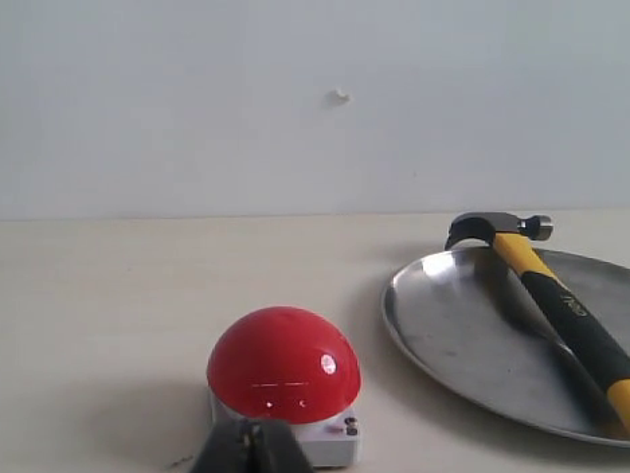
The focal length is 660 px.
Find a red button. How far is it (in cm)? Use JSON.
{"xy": [284, 363], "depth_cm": 34.5}
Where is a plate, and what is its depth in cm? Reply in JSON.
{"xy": [462, 337], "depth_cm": 49.4}
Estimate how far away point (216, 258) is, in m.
0.61
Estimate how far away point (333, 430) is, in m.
0.37
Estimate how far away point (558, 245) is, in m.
0.64
